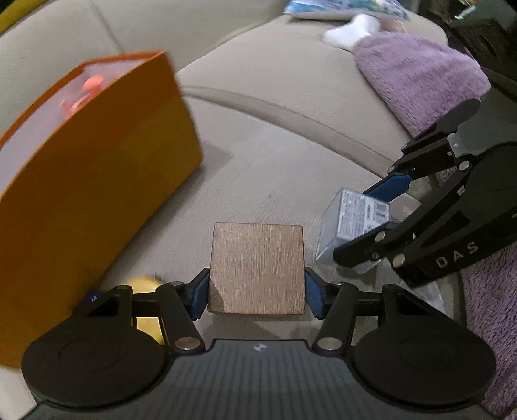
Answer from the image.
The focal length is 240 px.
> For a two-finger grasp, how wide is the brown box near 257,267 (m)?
My estimate is 0.053 meters.
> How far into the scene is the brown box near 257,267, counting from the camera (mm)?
I'd estimate 132 millimeters.
